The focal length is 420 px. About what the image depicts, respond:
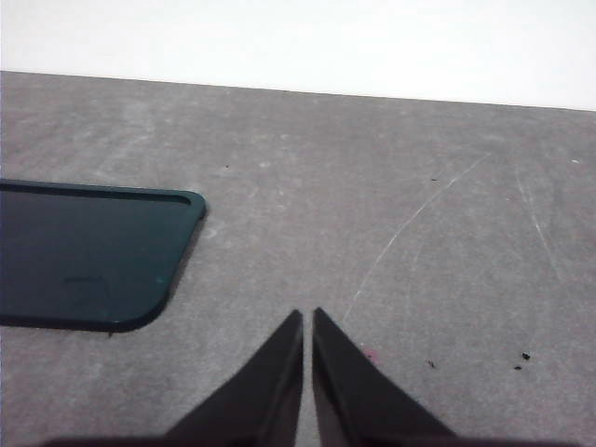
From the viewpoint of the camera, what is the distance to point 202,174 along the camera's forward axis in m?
0.439

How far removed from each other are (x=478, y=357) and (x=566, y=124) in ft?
1.733

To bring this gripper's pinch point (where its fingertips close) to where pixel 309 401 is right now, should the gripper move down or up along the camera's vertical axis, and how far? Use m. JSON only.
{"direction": "down", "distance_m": 0.067}

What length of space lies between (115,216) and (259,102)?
347mm

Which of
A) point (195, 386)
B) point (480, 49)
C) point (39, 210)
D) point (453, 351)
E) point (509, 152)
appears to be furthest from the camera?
point (480, 49)

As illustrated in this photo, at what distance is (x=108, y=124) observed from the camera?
0.531 m

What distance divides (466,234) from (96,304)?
0.983ft

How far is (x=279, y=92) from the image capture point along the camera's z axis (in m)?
0.688

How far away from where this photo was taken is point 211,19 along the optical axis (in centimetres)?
63.9

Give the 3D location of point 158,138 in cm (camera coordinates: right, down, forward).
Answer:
(-17.7, -10.1, 50.8)

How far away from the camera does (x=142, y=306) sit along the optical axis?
0.884 ft

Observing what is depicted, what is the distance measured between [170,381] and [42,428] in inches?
2.49

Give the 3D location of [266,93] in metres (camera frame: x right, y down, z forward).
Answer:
(-0.063, -0.208, 0.679)

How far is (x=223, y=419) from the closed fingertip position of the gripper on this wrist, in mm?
55

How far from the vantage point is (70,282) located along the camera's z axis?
0.943 feet

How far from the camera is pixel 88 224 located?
13.59 inches

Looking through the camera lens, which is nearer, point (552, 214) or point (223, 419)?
point (223, 419)

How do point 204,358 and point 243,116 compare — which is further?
point 243,116

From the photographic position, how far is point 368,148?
52.2 centimetres

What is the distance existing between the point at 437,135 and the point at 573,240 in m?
0.243

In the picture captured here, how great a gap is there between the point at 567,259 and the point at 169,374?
1.057ft

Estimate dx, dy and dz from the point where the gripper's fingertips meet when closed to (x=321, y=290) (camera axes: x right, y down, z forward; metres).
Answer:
(0.011, 0.019, 0.180)

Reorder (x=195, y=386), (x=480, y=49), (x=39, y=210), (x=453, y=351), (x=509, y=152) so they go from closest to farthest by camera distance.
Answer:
(x=195, y=386), (x=453, y=351), (x=39, y=210), (x=509, y=152), (x=480, y=49)

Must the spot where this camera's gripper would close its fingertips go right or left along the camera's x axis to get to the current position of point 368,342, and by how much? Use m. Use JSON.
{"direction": "right", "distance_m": 0.039}

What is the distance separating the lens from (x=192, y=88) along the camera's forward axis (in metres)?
0.674

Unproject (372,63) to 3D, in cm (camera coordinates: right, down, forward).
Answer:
(10.6, -25.0, 66.4)

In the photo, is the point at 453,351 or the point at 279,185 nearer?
the point at 453,351
